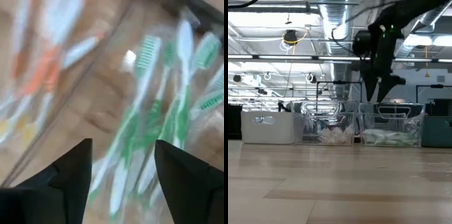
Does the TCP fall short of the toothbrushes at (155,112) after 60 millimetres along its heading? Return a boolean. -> True
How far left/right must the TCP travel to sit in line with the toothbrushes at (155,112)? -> Right: 44 millimetres.
